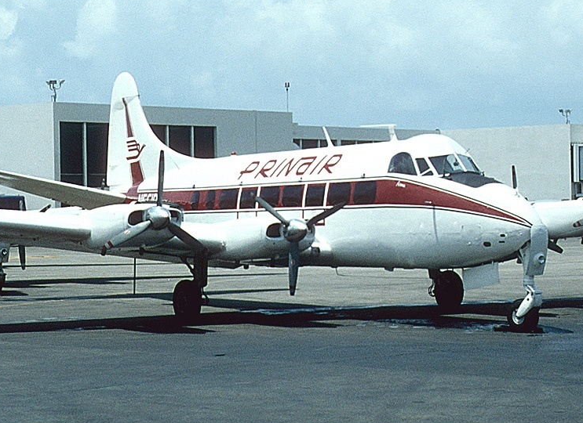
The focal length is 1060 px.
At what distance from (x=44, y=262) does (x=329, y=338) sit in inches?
1224

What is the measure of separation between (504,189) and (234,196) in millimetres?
6124

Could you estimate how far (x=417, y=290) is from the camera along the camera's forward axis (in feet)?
95.9

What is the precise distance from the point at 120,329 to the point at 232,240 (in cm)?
273

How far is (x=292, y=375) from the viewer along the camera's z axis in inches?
545

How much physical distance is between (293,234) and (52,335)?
4.78 meters

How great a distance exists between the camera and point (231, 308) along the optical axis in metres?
24.3

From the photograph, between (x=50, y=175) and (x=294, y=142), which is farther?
(x=294, y=142)

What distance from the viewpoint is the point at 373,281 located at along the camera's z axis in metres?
33.1

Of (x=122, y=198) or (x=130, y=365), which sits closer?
(x=130, y=365)

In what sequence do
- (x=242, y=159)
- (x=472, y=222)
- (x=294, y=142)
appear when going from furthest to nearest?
1. (x=294, y=142)
2. (x=242, y=159)
3. (x=472, y=222)

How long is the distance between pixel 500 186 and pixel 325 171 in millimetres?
3631

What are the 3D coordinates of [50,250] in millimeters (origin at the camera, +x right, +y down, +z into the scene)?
(-14385, 2329, 62415)

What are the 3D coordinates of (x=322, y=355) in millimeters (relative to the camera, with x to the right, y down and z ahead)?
(454, 2152, 15892)

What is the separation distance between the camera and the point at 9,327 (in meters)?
20.1

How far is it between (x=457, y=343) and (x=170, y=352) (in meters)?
4.63

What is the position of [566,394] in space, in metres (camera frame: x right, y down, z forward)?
(3.12, 2.09, 12.31)

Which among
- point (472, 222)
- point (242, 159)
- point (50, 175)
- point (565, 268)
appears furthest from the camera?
point (50, 175)

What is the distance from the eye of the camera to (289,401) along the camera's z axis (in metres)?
11.9

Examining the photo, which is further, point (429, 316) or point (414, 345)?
point (429, 316)

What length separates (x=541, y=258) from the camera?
1894 cm

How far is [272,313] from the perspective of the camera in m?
22.7

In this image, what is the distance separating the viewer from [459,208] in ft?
64.2
